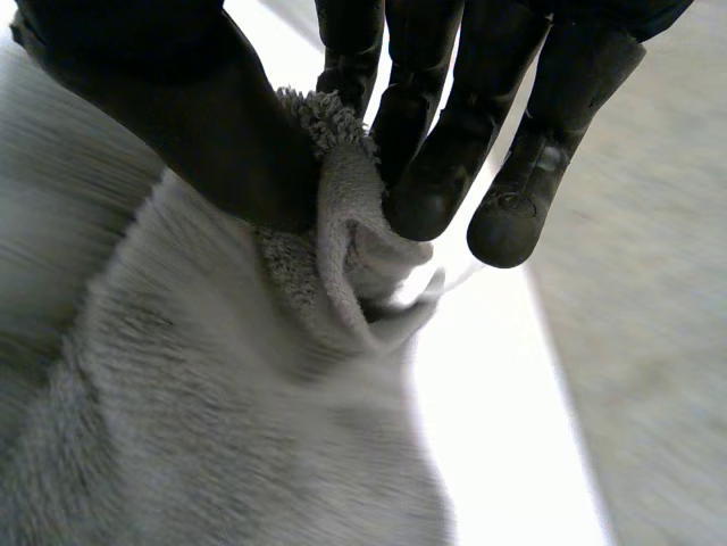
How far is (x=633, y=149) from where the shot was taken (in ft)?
2.072

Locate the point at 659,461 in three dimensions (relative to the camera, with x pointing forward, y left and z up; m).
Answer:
(0.513, -0.347, -0.222)

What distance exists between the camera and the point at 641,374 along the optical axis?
548 millimetres

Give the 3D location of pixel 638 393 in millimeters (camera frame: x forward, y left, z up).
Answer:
(544, -343, -152)

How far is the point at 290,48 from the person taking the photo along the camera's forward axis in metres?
0.333

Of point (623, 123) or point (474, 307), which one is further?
point (623, 123)

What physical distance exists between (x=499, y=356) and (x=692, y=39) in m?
0.554

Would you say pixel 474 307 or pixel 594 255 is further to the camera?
pixel 594 255

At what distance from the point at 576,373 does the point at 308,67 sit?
0.509m

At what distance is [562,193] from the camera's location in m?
0.678

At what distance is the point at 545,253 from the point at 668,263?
156 mm

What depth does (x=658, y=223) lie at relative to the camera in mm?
584

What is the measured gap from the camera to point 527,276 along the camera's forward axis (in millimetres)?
668

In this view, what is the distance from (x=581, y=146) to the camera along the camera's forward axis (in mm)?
681

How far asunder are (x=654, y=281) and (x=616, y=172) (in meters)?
0.170

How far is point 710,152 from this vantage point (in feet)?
1.869

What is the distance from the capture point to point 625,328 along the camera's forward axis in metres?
0.574

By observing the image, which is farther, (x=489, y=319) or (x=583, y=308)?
(x=583, y=308)

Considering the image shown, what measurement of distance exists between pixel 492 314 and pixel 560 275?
0.228 meters

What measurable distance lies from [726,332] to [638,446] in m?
0.165

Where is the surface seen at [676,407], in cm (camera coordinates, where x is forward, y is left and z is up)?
(51.7, -37.0, -16.2)
